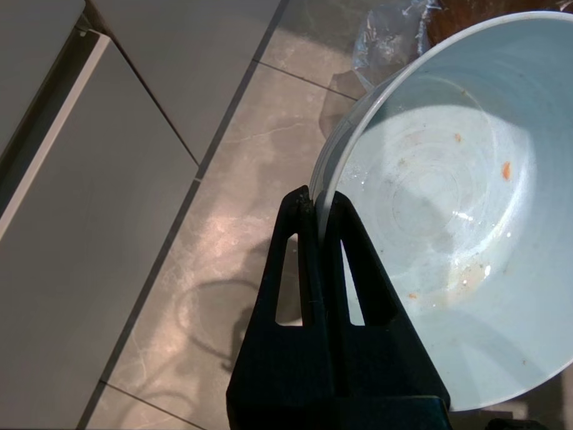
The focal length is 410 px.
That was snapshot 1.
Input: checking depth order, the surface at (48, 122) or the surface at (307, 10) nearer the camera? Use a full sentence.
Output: Of the surface at (307, 10) and the surface at (48, 122), the one nearer the lens is the surface at (48, 122).
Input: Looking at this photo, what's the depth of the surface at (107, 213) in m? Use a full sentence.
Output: From where the picture was taken, the surface at (107, 213) is about 0.382m away.
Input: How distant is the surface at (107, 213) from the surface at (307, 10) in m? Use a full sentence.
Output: The actual distance between the surface at (307, 10) and the surface at (107, 213) is close to 0.563m.
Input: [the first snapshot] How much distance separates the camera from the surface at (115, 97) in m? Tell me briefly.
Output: The depth of the surface at (115, 97) is 0.324m.
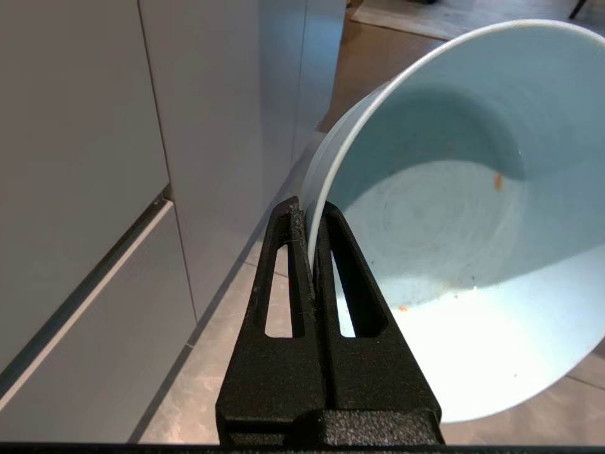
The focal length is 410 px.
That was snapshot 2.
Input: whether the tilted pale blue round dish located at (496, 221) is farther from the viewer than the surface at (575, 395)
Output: no
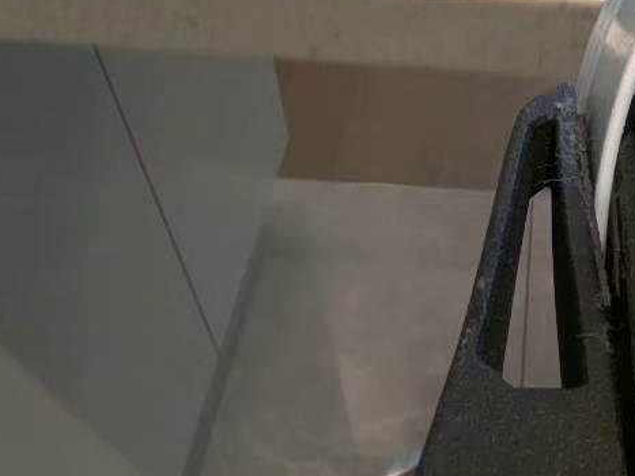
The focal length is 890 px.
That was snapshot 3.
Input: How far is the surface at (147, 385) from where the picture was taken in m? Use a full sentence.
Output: The range from the camera to the surface at (147, 385) is 0.874m.
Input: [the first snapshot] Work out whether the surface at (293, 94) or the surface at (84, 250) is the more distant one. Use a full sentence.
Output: Measured from the camera, the farther of the surface at (293, 94) and the surface at (84, 250) is the surface at (293, 94).
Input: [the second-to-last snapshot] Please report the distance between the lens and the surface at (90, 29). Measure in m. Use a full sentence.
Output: The surface at (90, 29) has a depth from the camera of 0.302m.
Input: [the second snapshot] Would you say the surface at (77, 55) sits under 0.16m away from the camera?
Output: no
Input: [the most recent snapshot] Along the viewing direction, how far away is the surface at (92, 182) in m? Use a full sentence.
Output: Looking through the camera, the surface at (92, 182) is about 0.721m away.
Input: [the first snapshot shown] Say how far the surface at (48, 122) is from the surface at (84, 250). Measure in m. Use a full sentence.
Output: The real-world distance between the surface at (48, 122) and the surface at (84, 250) is approximately 0.141m.
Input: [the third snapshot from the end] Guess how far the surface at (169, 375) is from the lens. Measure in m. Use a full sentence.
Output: The estimated depth of the surface at (169, 375) from the camera is 0.634m.
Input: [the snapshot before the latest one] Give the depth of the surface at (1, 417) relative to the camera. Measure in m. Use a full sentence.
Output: From where the picture was taken, the surface at (1, 417) is about 0.318m away.
